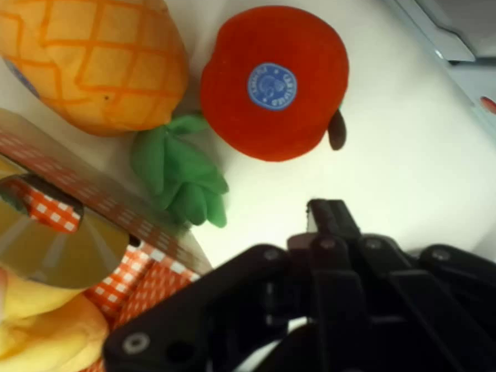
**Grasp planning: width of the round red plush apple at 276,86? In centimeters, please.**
About 7.0 centimeters across.

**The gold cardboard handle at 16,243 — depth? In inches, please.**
Maybe 5.9 inches.

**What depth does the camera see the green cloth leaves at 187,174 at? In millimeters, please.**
Its depth is about 234 millimeters.

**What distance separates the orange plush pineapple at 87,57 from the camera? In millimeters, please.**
Roughly 178 millimeters.

